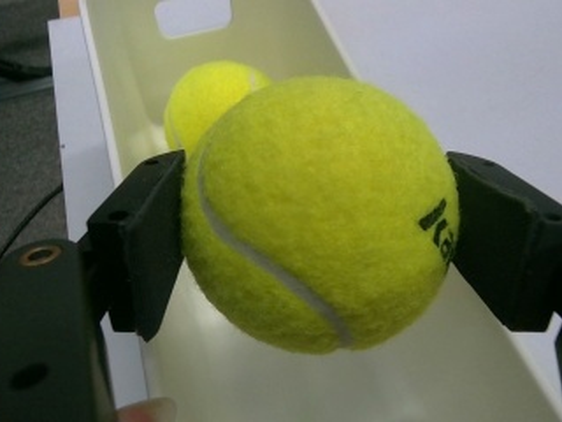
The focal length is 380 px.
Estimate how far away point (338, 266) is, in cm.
6.1
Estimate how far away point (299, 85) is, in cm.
7.3
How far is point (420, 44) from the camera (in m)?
0.293
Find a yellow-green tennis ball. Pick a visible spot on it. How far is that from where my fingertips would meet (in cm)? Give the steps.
Where the fingertips would meet: pixel (306, 194), depth ≈ 10.8 cm
Yellow-green tennis ball: pixel (318, 229), depth ≈ 6.0 cm
Forward = object depth − fingertip depth = 6.0 − 10.8 = -4.8 cm
Right of the fingertips ≈ 0.0 cm
Down from the fingertips ≈ 0.8 cm
Total distance = √(forward² + right² + down²) = √((-4.8)² + 0.0² + 0.8²) = 4.9 cm
